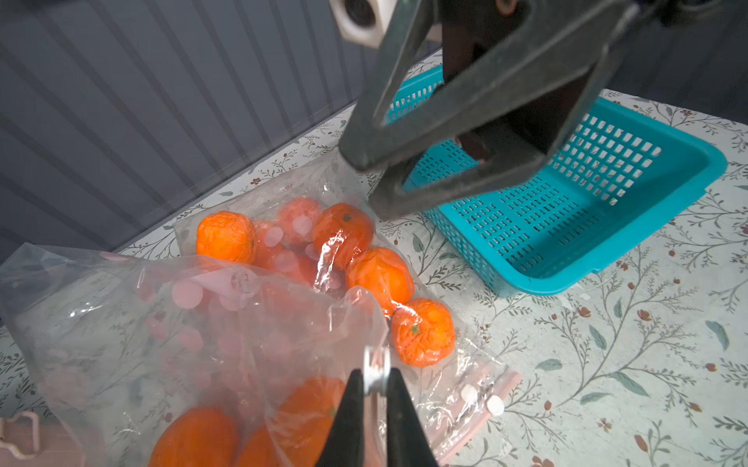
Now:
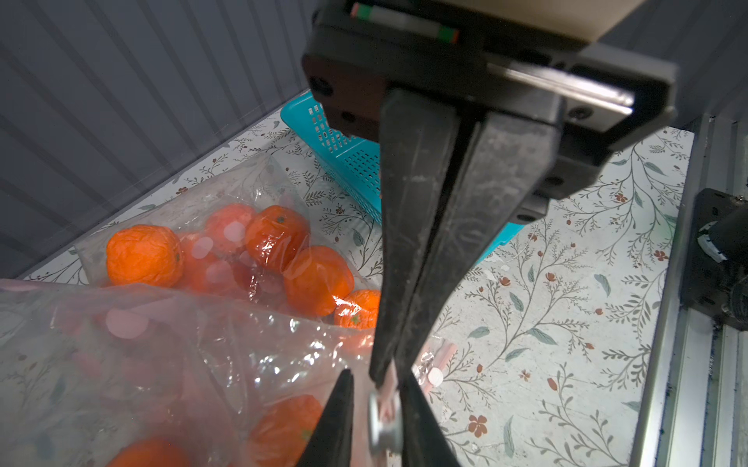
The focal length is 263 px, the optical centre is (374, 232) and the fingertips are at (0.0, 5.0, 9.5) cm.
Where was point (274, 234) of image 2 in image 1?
[340, 232]
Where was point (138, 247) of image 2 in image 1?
[222, 233]
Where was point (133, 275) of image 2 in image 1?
[217, 257]
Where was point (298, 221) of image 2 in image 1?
[363, 221]
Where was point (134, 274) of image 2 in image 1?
[218, 257]
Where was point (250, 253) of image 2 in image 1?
[316, 247]
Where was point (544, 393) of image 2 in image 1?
[630, 452]
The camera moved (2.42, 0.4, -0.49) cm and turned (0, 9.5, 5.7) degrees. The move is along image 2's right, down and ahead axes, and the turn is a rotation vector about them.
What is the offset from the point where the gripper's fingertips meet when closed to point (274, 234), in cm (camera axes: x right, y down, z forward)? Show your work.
In image 1: (340, 232)
Lens distortion: small
Corrected for the turn = (340, 232) rotated by (0, -9.5, -5.7) degrees = (295, 238)
Shift in x = 295 − 274 = 21 px
Pixels from centre = 295 − 374 = -79 px
Depth = (focal length × move right − pixels from centre × move ahead) ÷ shift = (263 × 2.42 − (-79) × (-0.49)) ÷ 21 = (636.46 − 38.71) ÷ 21 = 597.75 ÷ 21 = 28.5 cm
Right of the camera = (x − centre x) × depth ÷ focal length = (274 − 374) × 28.5 ÷ 263 = -10.8 cm
Down from the camera = (y − centre y) × depth ÷ focal length = (234 − 232) × 28.5 ÷ 263 = 0.2 cm
Offset = (right, down, depth) − fingertips = (-10.8, 0.2, 28.5) − (0.0, 5.0, 9.5) = (-10.8, -4.8, 19.0) cm
Between the fingers? no
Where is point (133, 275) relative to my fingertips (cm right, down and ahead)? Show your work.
In image 1: (217, 257)
Lens distortion: small
Corrected for the turn = (217, 257) rotated by (0, -9.5, -5.7) degrees = (155, 280)
Shift in x = 155 − 133 = 22 px
Pixels from centre = 155 − 374 = -219 px
Depth = (focal length × move right − pixels from centre × move ahead) ÷ shift = (263 × 2.42 − (-219) × (-0.49)) ÷ 22 = (636.46 − 107.31) ÷ 22 = 529.15 ÷ 22 = 24.1 cm
Right of the camera ≈ -22.1 cm
Down from the camera ≈ 3.6 cm
Offset = (right, down, depth) − fingertips = (-22.1, 3.6, 24.1) − (0.0, 5.0, 9.5) = (-22.1, -1.4, 14.6) cm
Between the fingers? no
